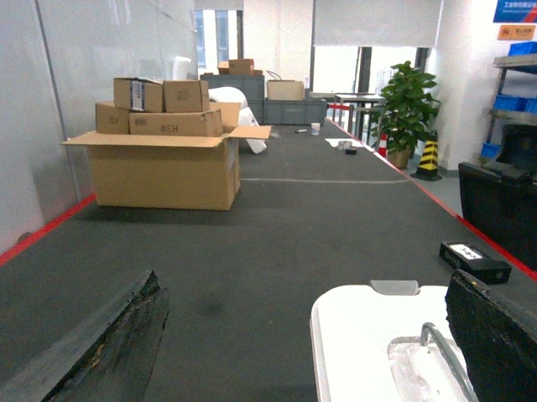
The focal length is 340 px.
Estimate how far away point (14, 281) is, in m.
0.74
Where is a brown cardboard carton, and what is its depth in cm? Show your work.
Position in the image: (111, 117)
Edges: (96, 117), (128, 117)
Span in pixels = 128 - 96 = 32 px
Actual span ~ 10.2 cm
Depth = focal length * actual span / span in pixels = 340 * 10.2 / 32 = 108.4 cm
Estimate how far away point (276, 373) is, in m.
0.53
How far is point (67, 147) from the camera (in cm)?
111.8
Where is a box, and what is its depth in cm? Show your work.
Position in the image: (135, 94)
Edges: (137, 109), (140, 78)
Span in pixels = sqrt((140 - 137)**2 + (109 - 78)**2) = 31 px
Actual span ~ 9.7 cm
Depth = focal length * actual span / span in pixels = 340 * 9.7 / 31 = 106.4 cm
